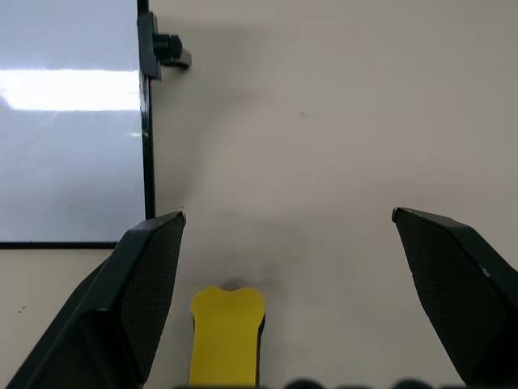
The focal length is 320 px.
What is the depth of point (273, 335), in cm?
16.7
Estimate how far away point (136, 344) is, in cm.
6.5
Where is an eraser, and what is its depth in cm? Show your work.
Pixel: (227, 336)
Endpoints: (194, 336), (261, 339)
Apparent span = √((261 - 194)² + (339 - 336)²) = 67 px
Physical span ≈ 3.1 cm
Distance = focal length · physical span / apparent span = 320 · 3.1 / 67 = 14.8 cm
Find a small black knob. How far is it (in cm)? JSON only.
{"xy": [166, 49], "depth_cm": 15.1}
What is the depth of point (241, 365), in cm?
14.0
